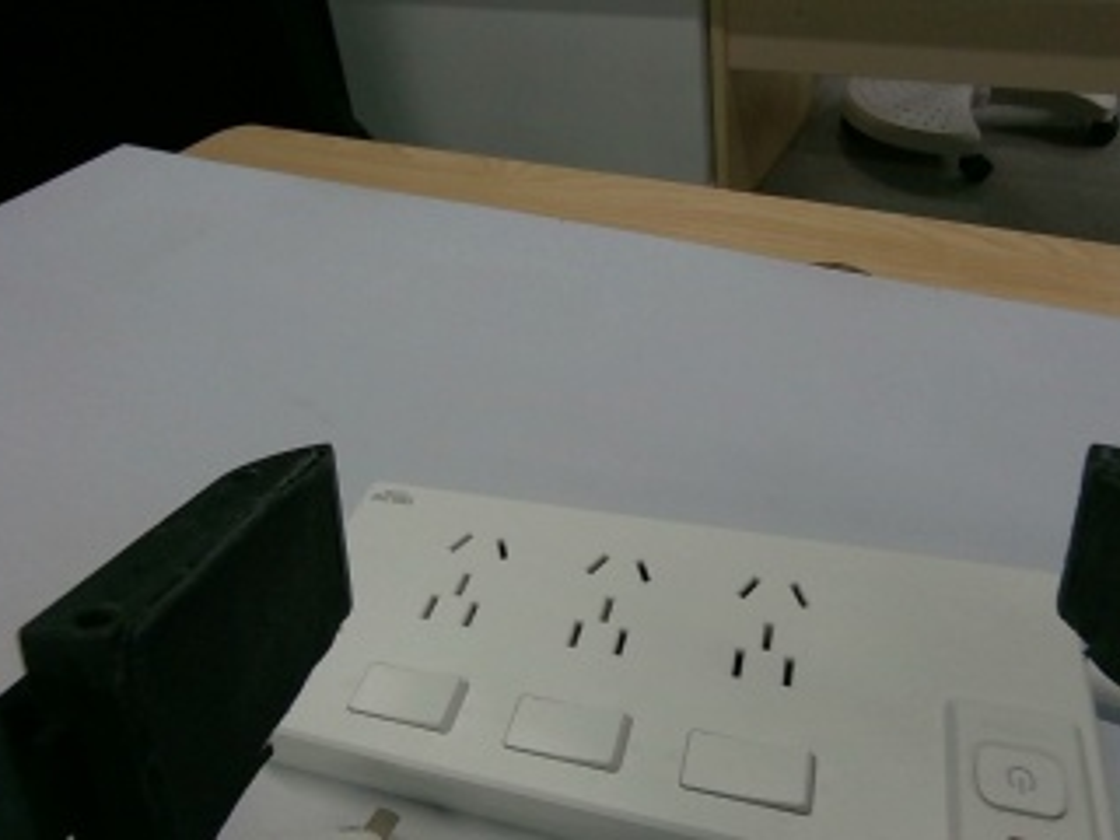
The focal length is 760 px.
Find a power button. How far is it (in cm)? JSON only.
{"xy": [1016, 775], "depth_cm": 16.5}
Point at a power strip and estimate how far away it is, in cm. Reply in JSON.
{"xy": [600, 673], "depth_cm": 19.5}
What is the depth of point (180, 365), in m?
0.359
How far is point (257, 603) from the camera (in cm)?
7.3
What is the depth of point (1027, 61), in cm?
119.5
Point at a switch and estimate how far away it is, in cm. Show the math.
Position in the image: (750, 771)
Opposite edges: (687, 758), (814, 784)
Apparent size = √((814 − 687)² + (784 − 758)²) = 130 px
True size ≈ 2.9 cm
Depth = focal length × true size / apparent size = 760 × 2.9 / 130 = 17.0 cm
